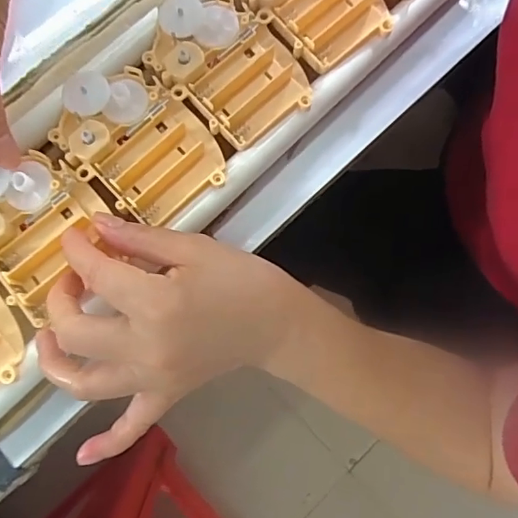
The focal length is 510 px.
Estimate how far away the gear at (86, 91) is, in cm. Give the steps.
Edges: (61, 93), (110, 93)
Real size ~ 2.8 cm
Size in the image = 110 - 61 = 49 px
Distance from the camera = focal length * real size / size in the image = 510 * 2.8 / 49 = 29.1 cm
